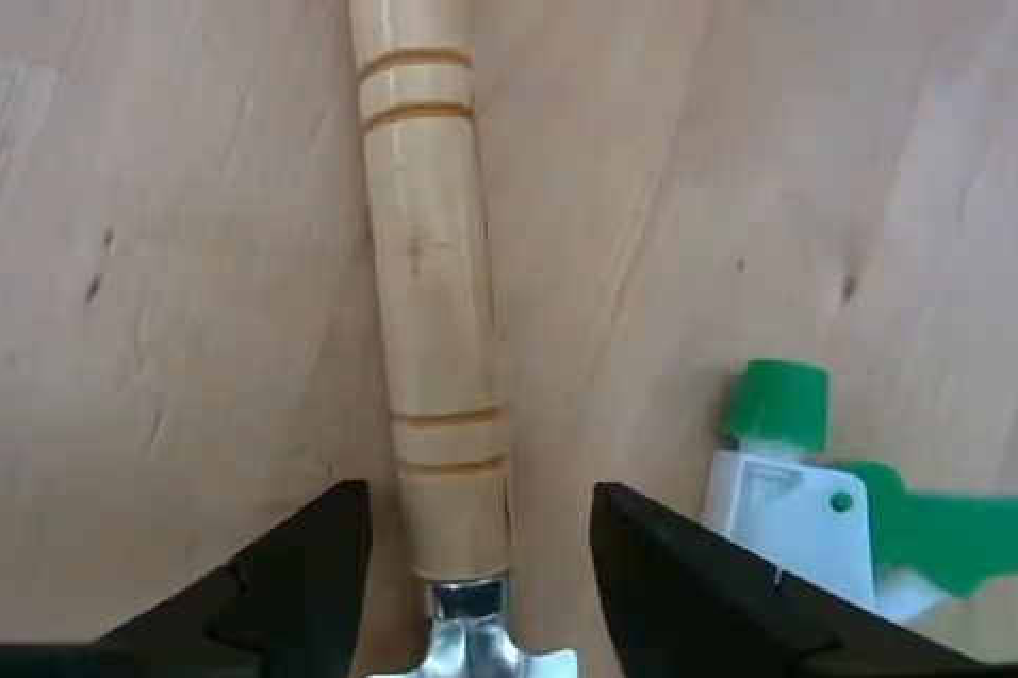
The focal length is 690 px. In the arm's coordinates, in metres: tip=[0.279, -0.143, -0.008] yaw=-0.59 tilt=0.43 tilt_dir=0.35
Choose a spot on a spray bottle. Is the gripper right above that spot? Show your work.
Spray bottle: pixel (852, 523)
Going straight down, the gripper lands at: (477, 511)
Gap right in the picture ≈ 0.060 m
Gap up in the picture ≈ -0.003 m
Picture right, in the arm's axes = (cos(yaw), sin(yaw)) = (cos(-0.59), sin(-0.59)) = (0.831, -0.556)
Picture up, in the arm's axes = (-sin(yaw), cos(yaw)) = (0.556, 0.831)
Move = gap right · picture right + gap up · picture up = 0.060 · (0.831, -0.556) + (-0.003) · (0.556, 0.831) = (0.048, -0.036) m
Target = tip + move = (0.279, -0.143) + (0.048, -0.036) = (0.327, -0.179) m
Distance to move = √(0.048² + (-0.036)²) = 0.060 m
Lined up (within 0.02 m)? 0.060 ≥ 0.02, so no
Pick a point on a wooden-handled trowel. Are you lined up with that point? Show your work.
Wooden-handled trowel: pixel (435, 320)
Going straight down, the gripper lands at: (477, 511)
Gap right in the picture ≈ -0.010 m
Gap up in the picture ≈ 0.029 m
Picture right, in the arm's axes = (cos(yaw), sin(yaw)) = (cos(-0.59), sin(-0.59)) = (0.831, -0.556)
Picture up, in the arm's axes = (-sin(yaw), cos(yaw)) = (0.556, 0.831)
Move = gap right · picture right + gap up · picture up = -0.010 · (0.831, -0.556) + 0.029 · (0.556, 0.831) = (0.008, 0.030) m
Target = tip + move = (0.279, -0.143) + (0.008, 0.030) = (0.287, -0.113) m
Distance to move = √(0.008² + 0.030²) = 0.031 m
Lined up (within 0.02 m)? 0.031 ≥ 0.02, so no
